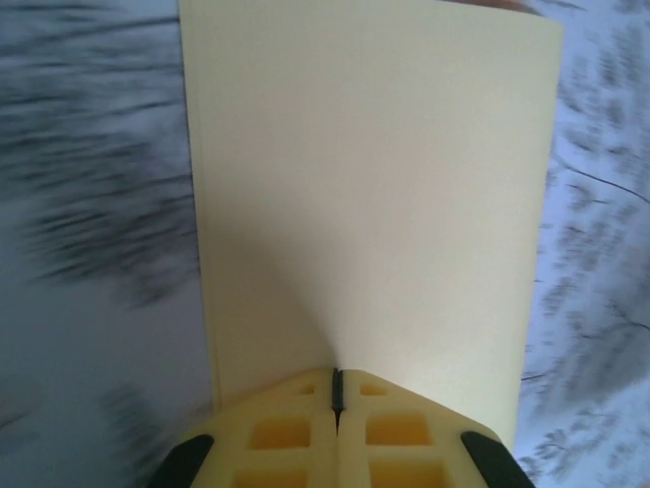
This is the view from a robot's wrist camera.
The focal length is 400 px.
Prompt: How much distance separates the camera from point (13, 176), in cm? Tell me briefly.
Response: The camera is separated from point (13, 176) by 5.5 cm.

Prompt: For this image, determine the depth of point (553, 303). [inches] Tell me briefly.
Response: Point (553, 303) sits 5.7 in from the camera.

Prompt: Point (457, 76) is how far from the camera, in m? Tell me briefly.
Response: The range from the camera to point (457, 76) is 0.096 m.

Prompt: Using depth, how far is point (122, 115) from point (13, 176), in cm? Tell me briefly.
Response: The estimated distance from point (13, 176) to point (122, 115) is 1.7 cm.

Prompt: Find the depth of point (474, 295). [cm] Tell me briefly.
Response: The depth of point (474, 295) is 11.7 cm.

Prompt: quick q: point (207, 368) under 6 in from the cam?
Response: Yes.

